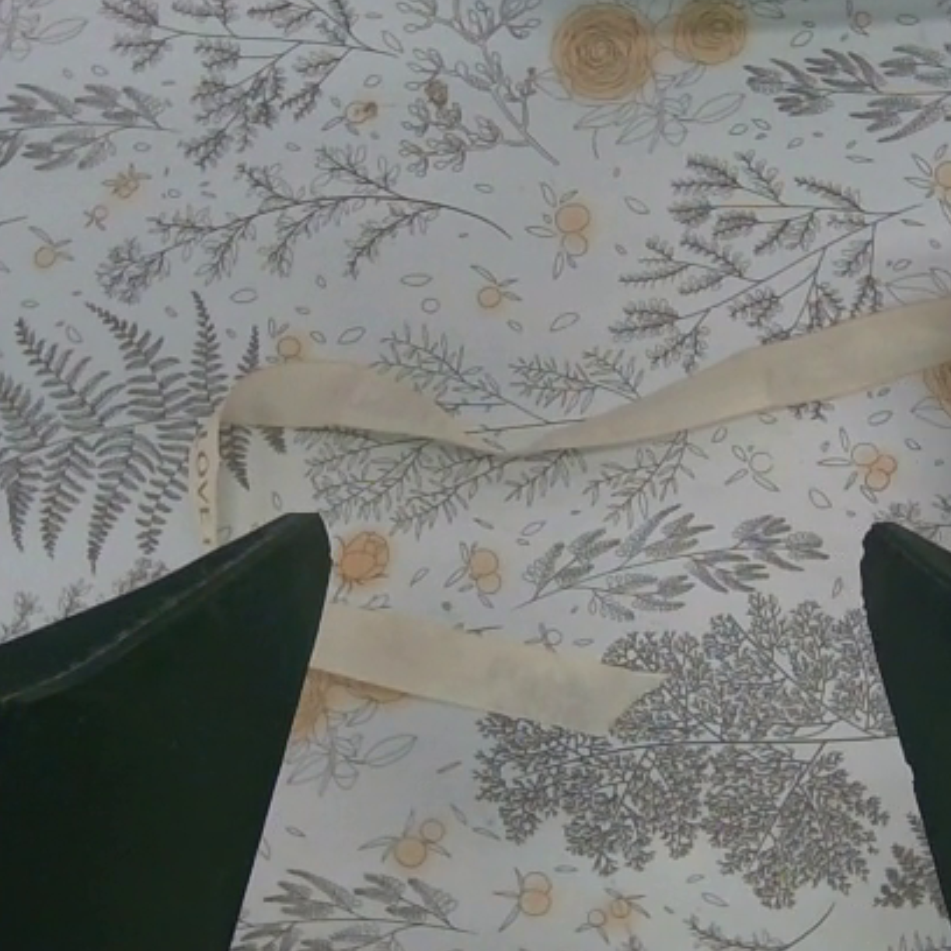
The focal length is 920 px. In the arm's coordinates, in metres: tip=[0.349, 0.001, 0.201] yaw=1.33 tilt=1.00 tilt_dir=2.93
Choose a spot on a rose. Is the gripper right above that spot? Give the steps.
Rose: pixel (604, 40)
Going straight down, the gripper lands at: (620, 538)
Gap right in the picture: about -0.006 m
Gap up in the picture: about 0.188 m
Picture right, in the arm's axes = (cos(yaw), sin(yaw)) = (cos(1.33), sin(1.33)) = (0.238, 0.971)
Picture up, in the arm's axes = (-sin(yaw), cos(yaw)) = (-0.971, 0.238)
Move = gap right * picture right + gap up * picture up = -0.006 * (0.238, 0.971) + 0.188 * (-0.971, 0.238) = (-0.184, 0.039) m
Target = tip + move = (0.349, 0.001) + (-0.184, 0.039) = (0.165, 0.040) m
Length of the move = sqrt((-0.184)^2 + 0.039^2) = 0.188 m
Lined up (within 0.02 m)? 0.188 >= 0.02, so no
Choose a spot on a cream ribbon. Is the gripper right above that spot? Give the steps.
Cream ribbon: pixel (376, 646)
Going straight down, the gripper lands at: (620, 538)
Gap right in the picture: about -0.089 m
Gap up in the picture: about -0.039 m
Picture right, in the arm's axes = (cos(yaw), sin(yaw)) = (cos(1.33), sin(1.33)) = (0.238, 0.971)
Picture up, in the arm's axes = (-sin(yaw), cos(yaw)) = (-0.971, 0.238)
Move = gap right * picture right + gap up * picture up = -0.089 * (0.238, 0.971) + (-0.039) * (-0.971, 0.238) = (0.017, -0.096) m
Target = tip + move = (0.349, 0.001) + (0.017, -0.096) = (0.366, -0.095) m
Length of the move = sqrt(0.017^2 + (-0.096)^2) = 0.097 m
Lined up (within 0.02 m)? 0.097 >= 0.02, so no
